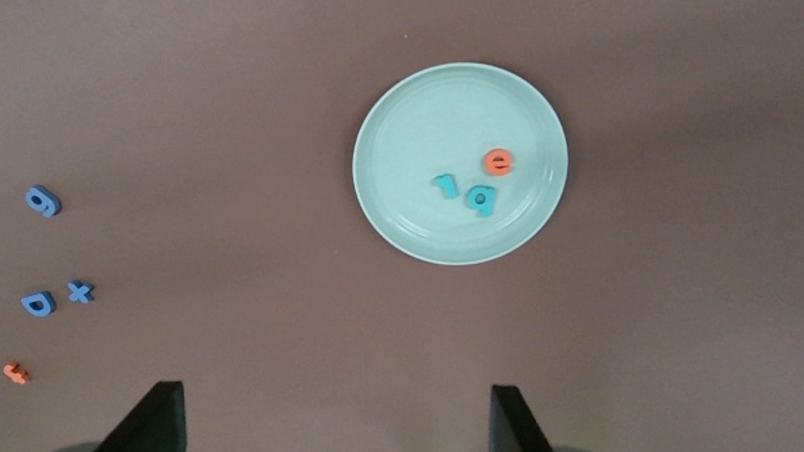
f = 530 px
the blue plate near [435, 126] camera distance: 0.49 meters
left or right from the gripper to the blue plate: right
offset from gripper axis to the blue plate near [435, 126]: right 0.07 meters / up 0.10 meters
